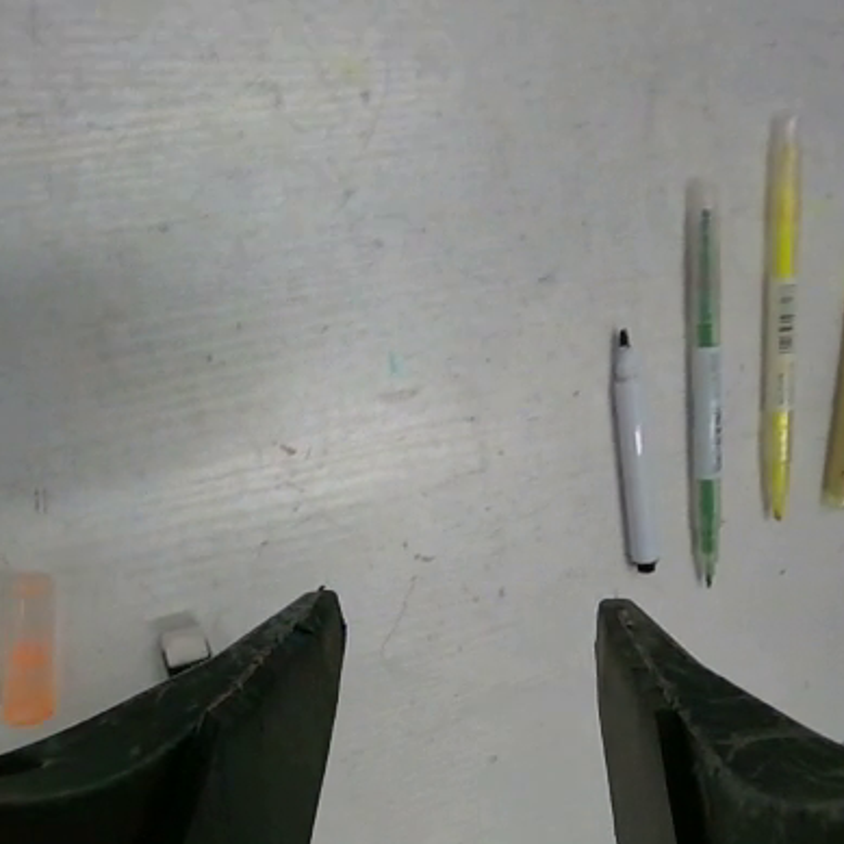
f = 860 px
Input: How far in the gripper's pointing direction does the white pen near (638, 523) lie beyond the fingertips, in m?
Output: 0.114 m
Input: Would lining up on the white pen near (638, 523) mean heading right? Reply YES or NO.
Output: YES
